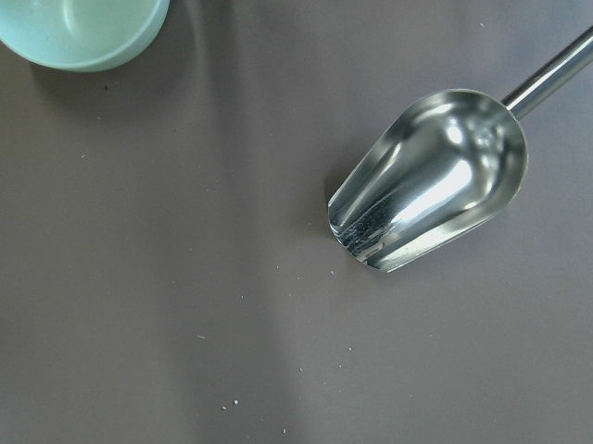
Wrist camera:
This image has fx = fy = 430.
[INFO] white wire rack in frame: no
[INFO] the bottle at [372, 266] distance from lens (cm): bottle not visible
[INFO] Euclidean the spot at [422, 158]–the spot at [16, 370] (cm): 36.7
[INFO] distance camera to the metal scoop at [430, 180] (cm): 30.9
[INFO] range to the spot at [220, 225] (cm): 34.2
